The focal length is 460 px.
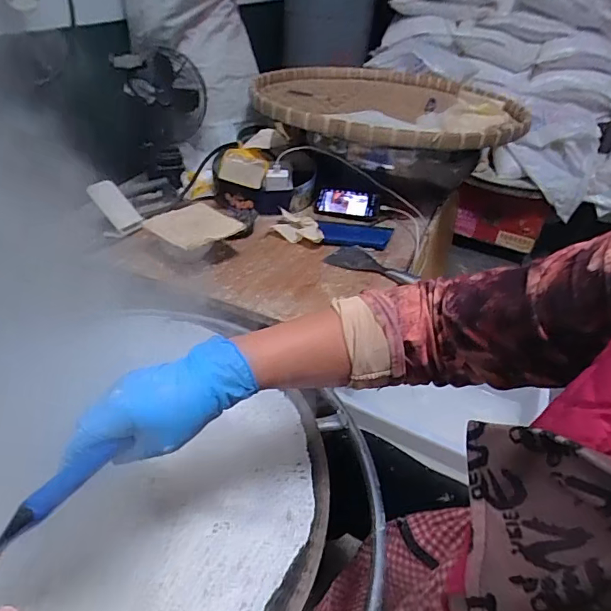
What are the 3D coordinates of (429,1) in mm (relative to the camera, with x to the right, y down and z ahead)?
(417, -1030, 1613)

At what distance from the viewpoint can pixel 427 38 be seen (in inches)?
66.45

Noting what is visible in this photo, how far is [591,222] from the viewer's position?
1776 mm

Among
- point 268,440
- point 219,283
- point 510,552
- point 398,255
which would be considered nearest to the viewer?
point 510,552

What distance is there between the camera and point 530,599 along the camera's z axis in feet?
0.65

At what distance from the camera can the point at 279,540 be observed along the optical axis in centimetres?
47.2

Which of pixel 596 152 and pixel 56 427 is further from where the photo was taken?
pixel 596 152

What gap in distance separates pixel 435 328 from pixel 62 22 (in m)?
1.11

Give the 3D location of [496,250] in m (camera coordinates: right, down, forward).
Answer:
(0.832, -0.238, 2.052)

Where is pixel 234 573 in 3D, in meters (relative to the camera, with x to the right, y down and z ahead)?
(-0.070, 0.262, 0.441)

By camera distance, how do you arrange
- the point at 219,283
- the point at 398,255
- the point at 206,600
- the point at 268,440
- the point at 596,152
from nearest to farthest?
the point at 206,600 → the point at 268,440 → the point at 219,283 → the point at 398,255 → the point at 596,152

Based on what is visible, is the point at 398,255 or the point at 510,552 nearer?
the point at 510,552

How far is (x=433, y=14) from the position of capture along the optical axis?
5.406ft

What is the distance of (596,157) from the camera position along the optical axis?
171.7 cm

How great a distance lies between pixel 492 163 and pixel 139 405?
177.7cm

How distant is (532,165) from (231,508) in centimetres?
168.8

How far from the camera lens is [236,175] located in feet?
3.47

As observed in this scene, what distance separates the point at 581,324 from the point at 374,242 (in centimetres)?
75.1

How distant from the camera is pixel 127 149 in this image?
1165 mm

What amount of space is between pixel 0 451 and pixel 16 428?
0.182 ft

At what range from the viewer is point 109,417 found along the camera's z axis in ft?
1.12

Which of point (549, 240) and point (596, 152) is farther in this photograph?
point (549, 240)

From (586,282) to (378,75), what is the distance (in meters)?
1.37
